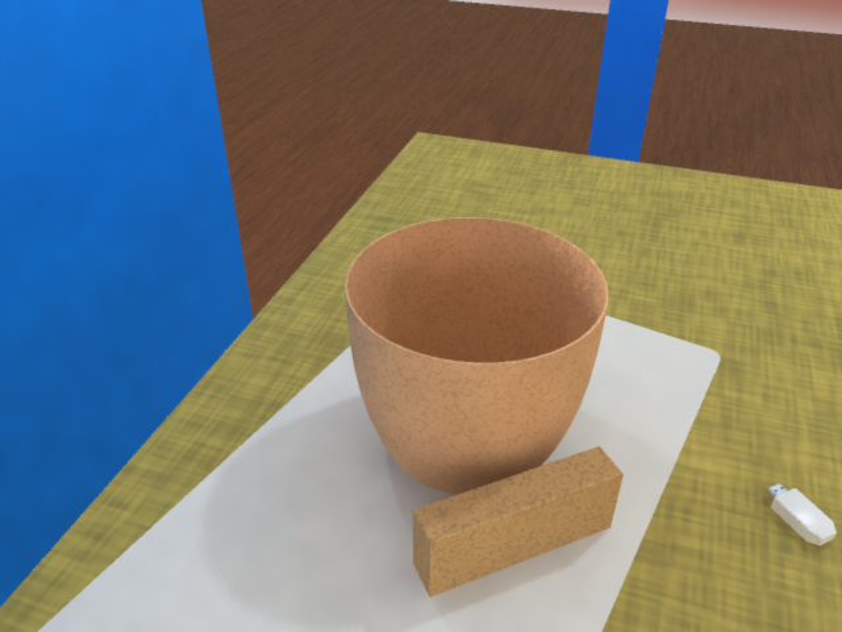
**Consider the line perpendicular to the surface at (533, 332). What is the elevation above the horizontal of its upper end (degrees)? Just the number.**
12

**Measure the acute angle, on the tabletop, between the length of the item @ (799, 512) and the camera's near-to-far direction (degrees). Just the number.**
25

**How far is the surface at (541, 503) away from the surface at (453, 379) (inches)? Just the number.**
3

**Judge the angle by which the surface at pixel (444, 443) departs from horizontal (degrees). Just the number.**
82

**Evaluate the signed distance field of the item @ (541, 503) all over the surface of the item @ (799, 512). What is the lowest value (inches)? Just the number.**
4

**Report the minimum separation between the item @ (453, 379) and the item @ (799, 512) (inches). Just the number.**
5

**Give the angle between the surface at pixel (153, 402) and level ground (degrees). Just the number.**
90

